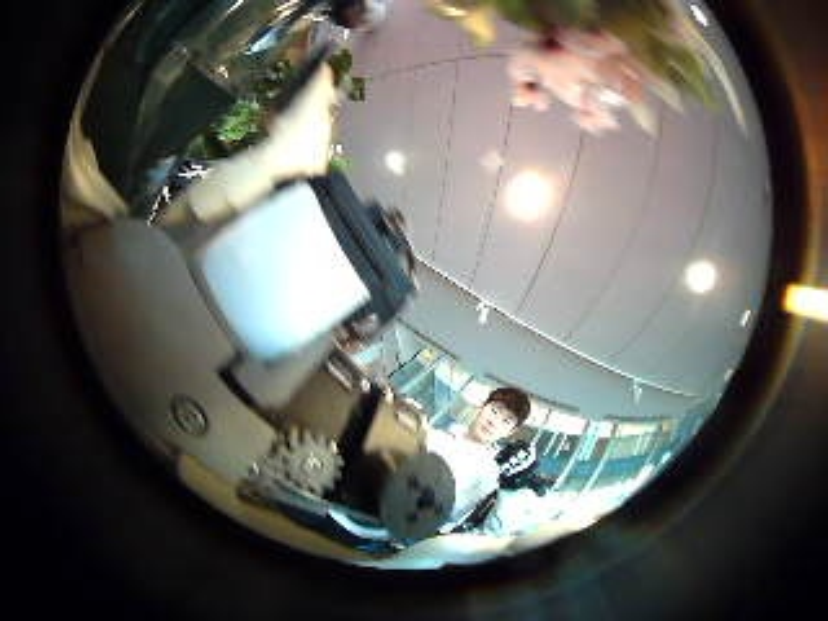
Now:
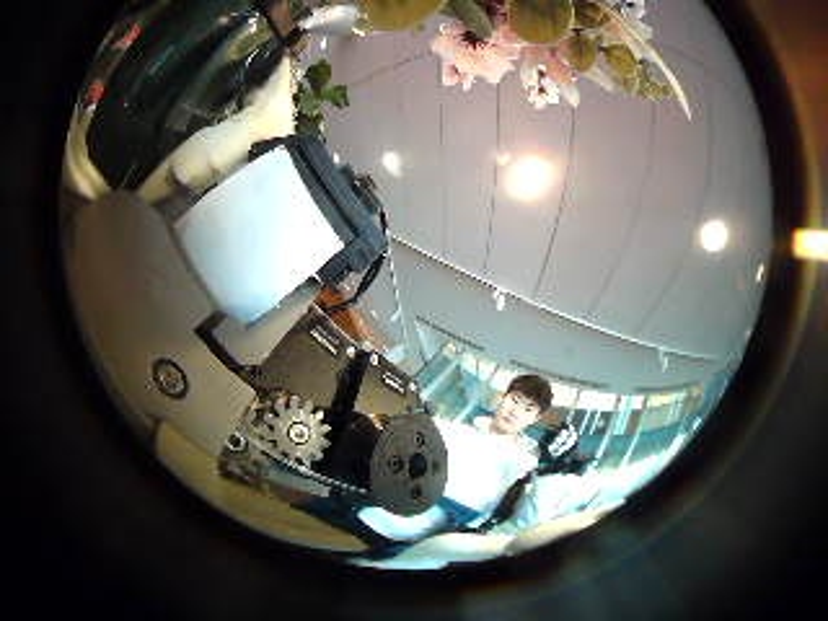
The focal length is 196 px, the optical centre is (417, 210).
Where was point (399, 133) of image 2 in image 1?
[406, 132]
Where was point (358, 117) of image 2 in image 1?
[369, 112]
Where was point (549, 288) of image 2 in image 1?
[534, 306]
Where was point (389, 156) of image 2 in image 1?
[393, 155]
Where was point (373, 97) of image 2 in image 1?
[386, 93]
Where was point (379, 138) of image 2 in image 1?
[385, 135]
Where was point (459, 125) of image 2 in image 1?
[468, 134]
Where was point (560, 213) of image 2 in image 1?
[555, 234]
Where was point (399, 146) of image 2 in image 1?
[404, 145]
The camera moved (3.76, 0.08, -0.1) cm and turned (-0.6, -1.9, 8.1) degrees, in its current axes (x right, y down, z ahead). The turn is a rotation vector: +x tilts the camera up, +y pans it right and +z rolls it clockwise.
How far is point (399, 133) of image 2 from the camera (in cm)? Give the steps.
Match in image 1: (406, 132)
Lens distortion: small
With the camera's turn undone = (406, 132) rotated by (0.6, 1.9, -8.1) degrees = (401, 132)
Parallax in x = 401 − 399 = 2 px, too small to triangulate
Estimated depth ≈ 229.5 cm
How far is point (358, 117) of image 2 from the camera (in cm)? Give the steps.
Match in image 1: (369, 112)
Lens distortion: too large to triangulate
Estimated depth ≈ 280.0 cm
